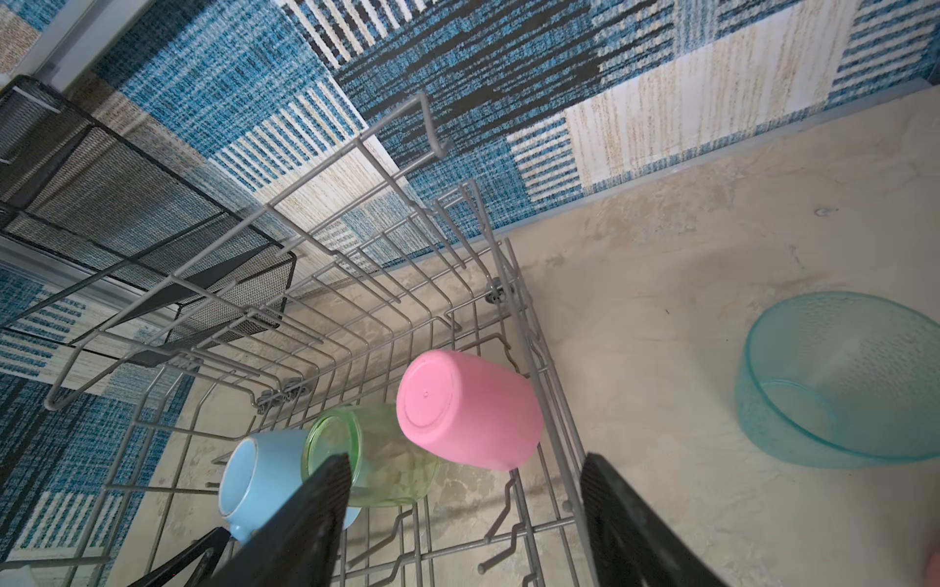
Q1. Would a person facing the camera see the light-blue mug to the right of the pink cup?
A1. yes

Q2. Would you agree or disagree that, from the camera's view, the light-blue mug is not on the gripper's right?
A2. agree

